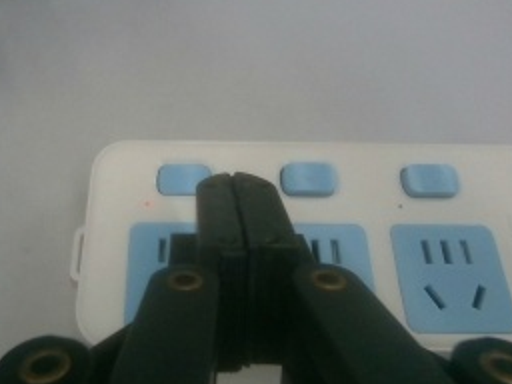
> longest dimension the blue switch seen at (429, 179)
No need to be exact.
Maybe 2cm.
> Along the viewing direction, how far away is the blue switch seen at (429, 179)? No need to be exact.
Looks like 15cm.
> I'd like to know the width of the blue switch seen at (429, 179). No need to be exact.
My estimate is 1cm.
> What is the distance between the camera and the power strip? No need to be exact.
Approximately 14cm.
